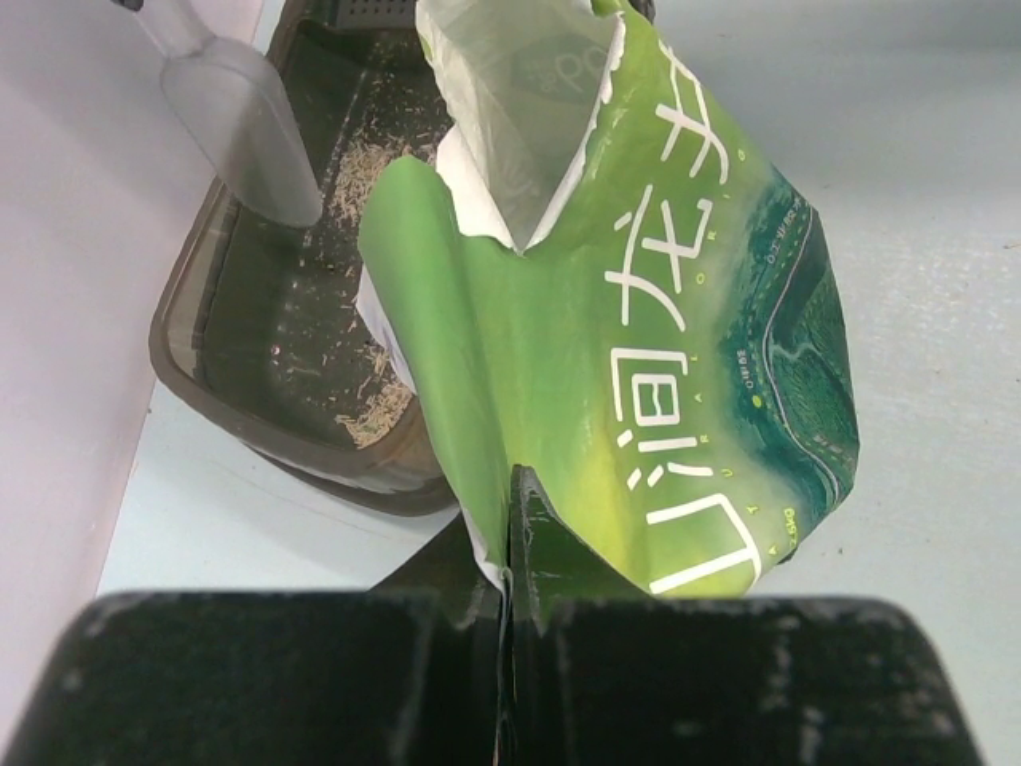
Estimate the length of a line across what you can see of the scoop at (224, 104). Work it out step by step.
True size ~ 5.9 cm
Edges: (188, 129), (275, 69)
Apparent size = sqrt((275 - 188)**2 + (129 - 69)**2) = 106 px
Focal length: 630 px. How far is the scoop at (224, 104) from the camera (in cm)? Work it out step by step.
Depth = focal length * true size / apparent size = 630 * 5.9 / 106 = 35.1 cm
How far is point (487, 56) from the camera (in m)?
0.178
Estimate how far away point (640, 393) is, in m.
0.187
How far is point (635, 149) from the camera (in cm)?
16.7
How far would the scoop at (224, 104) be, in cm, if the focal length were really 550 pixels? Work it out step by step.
Depth = focal length * true size / apparent size = 550 * 5.9 / 106 = 30.6 cm
